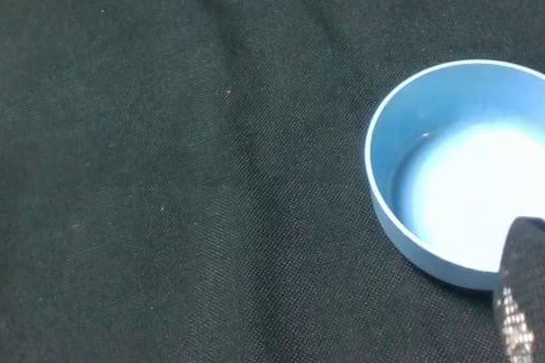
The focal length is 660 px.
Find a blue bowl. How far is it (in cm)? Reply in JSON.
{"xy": [456, 167], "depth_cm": 37.4}
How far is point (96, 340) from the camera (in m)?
0.366
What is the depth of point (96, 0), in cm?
50.4
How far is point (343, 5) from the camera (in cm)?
45.7
